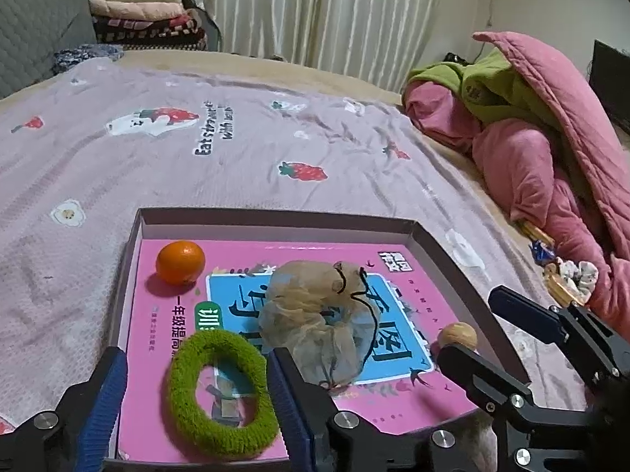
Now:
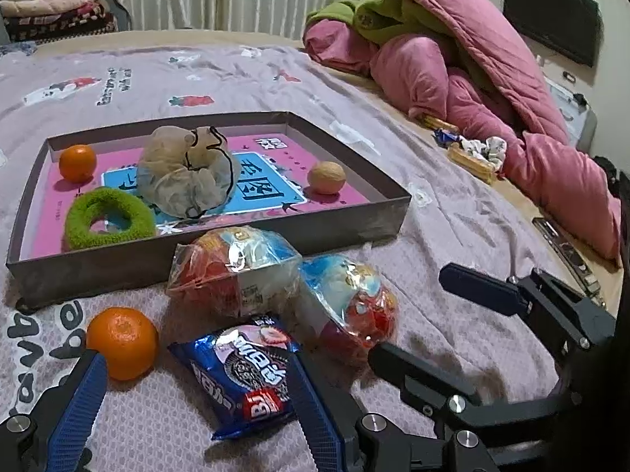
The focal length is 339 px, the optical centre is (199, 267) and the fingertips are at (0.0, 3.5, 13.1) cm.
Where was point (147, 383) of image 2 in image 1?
out of view
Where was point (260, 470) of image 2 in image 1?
out of view
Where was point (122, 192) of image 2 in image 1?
[239, 329]
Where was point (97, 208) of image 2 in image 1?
[209, 355]
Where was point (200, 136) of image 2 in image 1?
[347, 280]
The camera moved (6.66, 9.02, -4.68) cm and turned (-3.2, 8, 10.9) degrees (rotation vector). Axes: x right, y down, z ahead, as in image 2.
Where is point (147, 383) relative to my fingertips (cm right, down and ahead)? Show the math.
Same point in image 1: out of view, so can't triangulate
Estimated depth: about 17.1 cm
Right of the camera: about -2.8 cm
Down from the camera: about 6.2 cm
Offset = (right, down, depth) - fingertips = (-2.8, 6.2, 17.1) - (0.0, 3.5, 13.1) = (-2.8, 2.7, 4.0) cm
Between the fingers? no
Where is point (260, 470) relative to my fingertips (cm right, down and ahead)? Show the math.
Same point in image 1: out of view, so can't triangulate
Estimated depth: about 13.2 cm
Right of the camera: about 2.7 cm
Down from the camera: about 9.2 cm
Offset = (right, down, depth) - fingertips = (2.7, 9.2, 13.2) - (0.0, 3.5, 13.1) = (2.7, 5.7, 0.1) cm
Between the fingers? no
